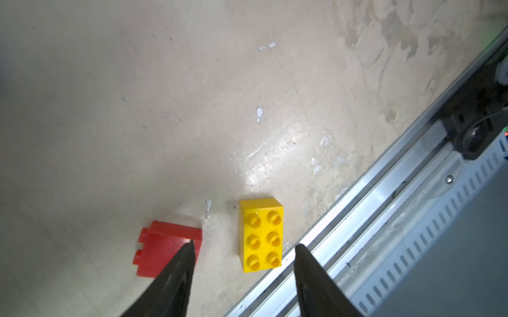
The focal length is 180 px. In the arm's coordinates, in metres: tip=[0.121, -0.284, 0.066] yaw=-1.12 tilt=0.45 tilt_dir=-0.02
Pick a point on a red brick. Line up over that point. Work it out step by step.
Red brick: pixel (162, 247)
Spot straight below the gripper: (229, 214)
Error right in the picture ≈ -0.049 m
Error up in the picture ≈ -0.012 m
Picture right, in the arm's axes = (cos(yaw), sin(yaw)) = (cos(-1.12), sin(-1.12)) = (0.436, -0.900)
Picture up, in the arm's axes = (-sin(yaw), cos(yaw)) = (0.900, 0.436)
Move = error right × picture right + error up × picture up = -0.049 × (0.436, -0.900) + (-0.012) × (0.900, 0.436) = (-0.032, 0.039) m
New position = tip + move = (0.121, -0.284) + (-0.032, 0.039) = (0.089, -0.245) m
Distance to move = √((-0.032)² + 0.039²) = 0.050 m
Lined up already (within 0.02 m)? 0.050 ≥ 0.02, so no
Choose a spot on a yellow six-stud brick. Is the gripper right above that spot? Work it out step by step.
Yellow six-stud brick: pixel (261, 236)
Spot straight below the gripper: (229, 214)
Error right in the picture ≈ 0.022 m
Error up in the picture ≈ -0.010 m
Picture right, in the arm's axes = (cos(yaw), sin(yaw)) = (cos(-1.12), sin(-1.12)) = (0.436, -0.900)
Picture up, in the arm's axes = (-sin(yaw), cos(yaw)) = (0.900, 0.436)
Move = error right × picture right + error up × picture up = 0.022 × (0.436, -0.900) + (-0.010) × (0.900, 0.436) = (0.001, -0.024) m
New position = tip + move = (0.121, -0.284) + (0.001, -0.024) = (0.122, -0.308) m
Distance to move = √(0.001² + (-0.024)²) = 0.024 m
Lined up (within 0.02 m)? 0.024 ≥ 0.02, so no
